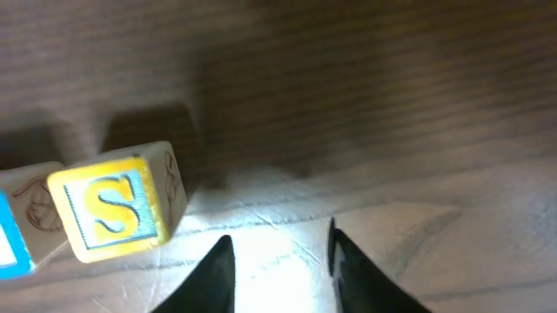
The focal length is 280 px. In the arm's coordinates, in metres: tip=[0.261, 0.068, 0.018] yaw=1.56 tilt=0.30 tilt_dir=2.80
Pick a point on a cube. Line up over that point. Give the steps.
Cube: pixel (118, 194)
Spot straight below the gripper: (269, 224)
Offset right in the image ≈ -0.047 m
Offset up in the image ≈ 0.024 m
Image right, in the arm's axes = (cos(yaw), sin(yaw)) = (cos(1.56), sin(1.56)) = (0.011, 1.000)
Image up, in the arm's axes = (-sin(yaw), cos(yaw)) = (-1.000, 0.011)
Move = offset right * image right + offset up * image up = -0.047 * (0.011, 1.000) + 0.024 * (-1.000, 0.011) = (-0.025, -0.047) m
New position = tip + move = (0.261, 0.068) + (-0.025, -0.047) = (0.236, 0.021) m
Length of the move = sqrt((-0.025)^2 + (-0.047)^2) = 0.053 m
Lined up already (within 0.02 m)? 0.053 >= 0.02, so no
